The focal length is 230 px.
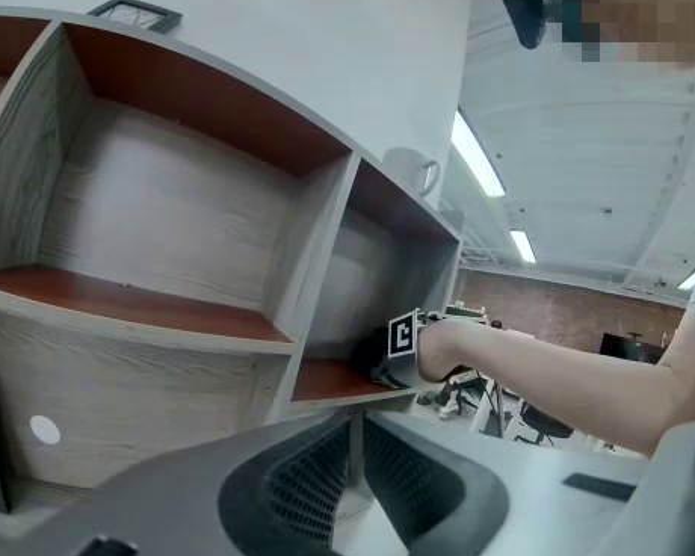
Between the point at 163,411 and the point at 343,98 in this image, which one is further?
the point at 343,98

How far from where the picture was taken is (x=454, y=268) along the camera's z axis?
382 millimetres

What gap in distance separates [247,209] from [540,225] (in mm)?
3984

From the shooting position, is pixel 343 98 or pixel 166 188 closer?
pixel 166 188

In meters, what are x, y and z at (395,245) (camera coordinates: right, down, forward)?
(0.099, -0.068, 0.467)

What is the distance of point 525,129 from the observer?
1542mm

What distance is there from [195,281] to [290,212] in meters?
0.152

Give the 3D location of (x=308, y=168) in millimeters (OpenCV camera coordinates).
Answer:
(-50, -142, 282)

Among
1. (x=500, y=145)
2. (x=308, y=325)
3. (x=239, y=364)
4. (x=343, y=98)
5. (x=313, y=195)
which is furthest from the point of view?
(x=500, y=145)

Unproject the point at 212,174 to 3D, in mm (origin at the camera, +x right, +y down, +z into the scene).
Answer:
(-169, -132, 255)

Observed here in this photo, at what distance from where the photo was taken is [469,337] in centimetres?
22.3

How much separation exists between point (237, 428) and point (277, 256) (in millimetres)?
273

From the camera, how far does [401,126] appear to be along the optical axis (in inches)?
17.25

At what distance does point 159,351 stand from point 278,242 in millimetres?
214

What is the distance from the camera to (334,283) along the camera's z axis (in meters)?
0.391

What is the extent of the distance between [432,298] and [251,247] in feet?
1.017

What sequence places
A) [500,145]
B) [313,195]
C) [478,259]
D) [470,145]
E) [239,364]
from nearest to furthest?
[313,195] < [239,364] < [470,145] < [500,145] < [478,259]

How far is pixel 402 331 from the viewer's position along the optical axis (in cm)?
26.5

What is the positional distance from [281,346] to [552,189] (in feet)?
10.700

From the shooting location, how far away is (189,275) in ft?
0.831

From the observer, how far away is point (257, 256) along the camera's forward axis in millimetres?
302

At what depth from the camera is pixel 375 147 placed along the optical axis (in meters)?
0.405
